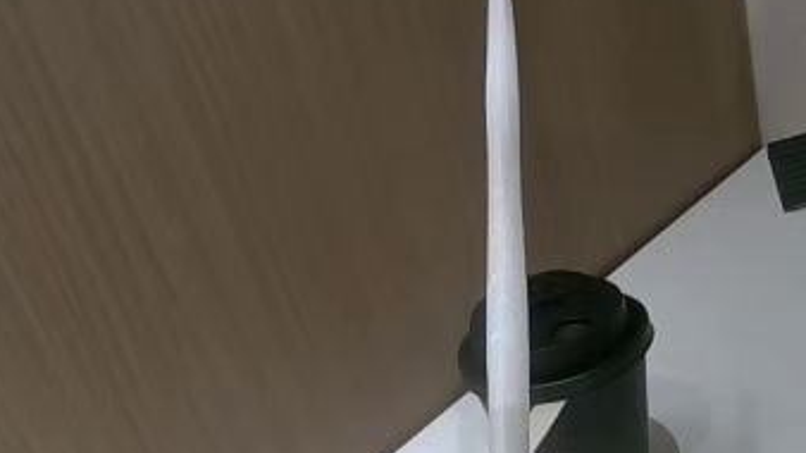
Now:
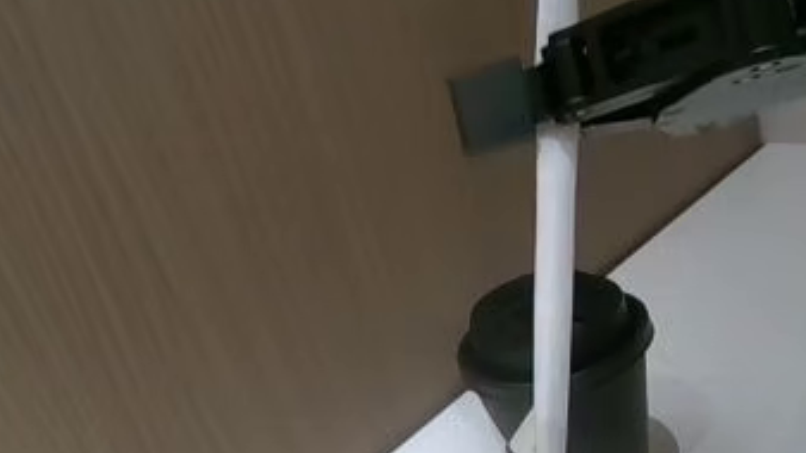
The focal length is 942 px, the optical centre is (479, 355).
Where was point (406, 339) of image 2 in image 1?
[407, 341]
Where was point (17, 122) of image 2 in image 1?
[20, 125]
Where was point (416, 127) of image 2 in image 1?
[416, 129]
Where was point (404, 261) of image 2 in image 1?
[404, 263]
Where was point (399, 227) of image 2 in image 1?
[400, 229]
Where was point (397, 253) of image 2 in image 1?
[397, 255]
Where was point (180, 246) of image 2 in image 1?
[181, 249]
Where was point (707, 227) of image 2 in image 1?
[706, 229]
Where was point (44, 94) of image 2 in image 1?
[46, 97]
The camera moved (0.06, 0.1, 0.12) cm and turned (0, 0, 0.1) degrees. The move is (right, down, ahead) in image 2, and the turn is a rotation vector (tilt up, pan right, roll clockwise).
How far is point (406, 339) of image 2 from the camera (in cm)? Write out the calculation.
Match in image 1: (407, 341)
Lens distortion: small
Without the rotation = (407, 341) rotated by (0, 0, -0.1) degrees = (407, 341)
Disparity in y = 341 - 339 = 2 px, too small to triangulate
Depth by eye ≈ 55.7 cm
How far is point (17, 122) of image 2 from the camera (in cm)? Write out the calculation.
Match in image 1: (20, 125)
Lens distortion: small
Without the rotation = (20, 125) rotated by (0, 0, -0.1) degrees = (20, 126)
Disparity in y = 126 - 122 = 4 px, too small to triangulate
Depth by eye ≈ 37.6 cm
